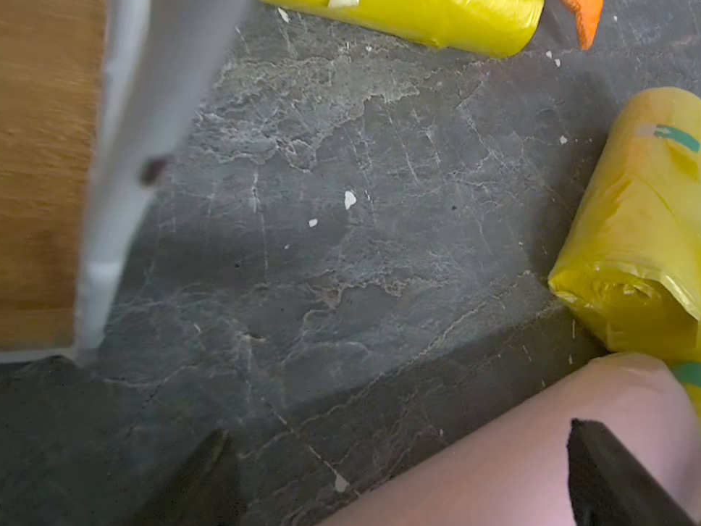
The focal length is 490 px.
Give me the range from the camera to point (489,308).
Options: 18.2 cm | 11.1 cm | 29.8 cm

18.2 cm

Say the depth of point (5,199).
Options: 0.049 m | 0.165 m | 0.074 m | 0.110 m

0.110 m

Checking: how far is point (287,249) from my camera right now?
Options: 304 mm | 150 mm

150 mm

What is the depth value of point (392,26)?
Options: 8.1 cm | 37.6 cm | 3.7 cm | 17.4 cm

17.4 cm

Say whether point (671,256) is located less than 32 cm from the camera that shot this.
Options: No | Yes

Yes

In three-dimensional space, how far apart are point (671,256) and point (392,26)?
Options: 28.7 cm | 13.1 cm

13.1 cm

